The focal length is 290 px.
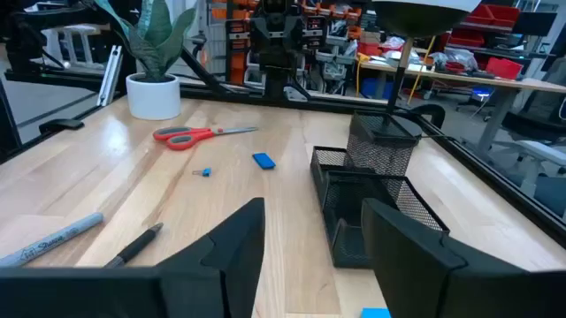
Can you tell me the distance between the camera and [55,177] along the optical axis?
1.181 ft

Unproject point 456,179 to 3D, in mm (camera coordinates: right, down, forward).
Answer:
(292, 32, 481)

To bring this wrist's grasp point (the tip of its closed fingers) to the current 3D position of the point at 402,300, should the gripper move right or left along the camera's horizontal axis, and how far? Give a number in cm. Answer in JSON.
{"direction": "right", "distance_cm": 2.1}

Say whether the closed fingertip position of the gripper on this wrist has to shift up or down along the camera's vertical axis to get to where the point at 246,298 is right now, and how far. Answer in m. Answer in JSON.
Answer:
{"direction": "down", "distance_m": 0.019}

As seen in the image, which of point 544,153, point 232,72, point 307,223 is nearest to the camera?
point 307,223

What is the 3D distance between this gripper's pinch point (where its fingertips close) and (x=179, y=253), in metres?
0.06

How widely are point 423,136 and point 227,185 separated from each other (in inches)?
17.78

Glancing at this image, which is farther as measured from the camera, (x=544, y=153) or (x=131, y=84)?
(x=544, y=153)

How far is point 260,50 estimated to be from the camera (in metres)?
0.53

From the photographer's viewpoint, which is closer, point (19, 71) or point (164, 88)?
point (164, 88)

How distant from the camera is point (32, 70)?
2.215ft

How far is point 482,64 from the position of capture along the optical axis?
2.58 m

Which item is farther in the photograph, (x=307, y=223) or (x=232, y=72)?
(x=232, y=72)

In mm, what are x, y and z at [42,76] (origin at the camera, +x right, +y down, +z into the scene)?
(-588, -205, 687)

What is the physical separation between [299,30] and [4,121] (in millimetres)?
1903

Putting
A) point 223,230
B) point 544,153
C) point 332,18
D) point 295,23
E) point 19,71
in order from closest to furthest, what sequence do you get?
point 223,230 → point 295,23 → point 19,71 → point 544,153 → point 332,18

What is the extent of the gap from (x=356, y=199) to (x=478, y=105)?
15.877ft

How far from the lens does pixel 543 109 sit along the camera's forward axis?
2.63 metres

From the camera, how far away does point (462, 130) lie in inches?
133.45

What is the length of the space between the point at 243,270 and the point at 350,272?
234 mm

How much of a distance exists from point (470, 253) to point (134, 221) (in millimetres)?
321

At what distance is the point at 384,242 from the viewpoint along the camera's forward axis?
8.5 cm

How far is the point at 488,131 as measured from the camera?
2.75m

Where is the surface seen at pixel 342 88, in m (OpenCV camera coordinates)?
(0.477, -0.587, 2.335)

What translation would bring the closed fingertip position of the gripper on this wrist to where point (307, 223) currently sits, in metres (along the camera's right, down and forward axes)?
(0.017, 0.056, 0.229)

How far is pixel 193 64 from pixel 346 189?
503mm

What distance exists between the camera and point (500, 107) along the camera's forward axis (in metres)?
2.65
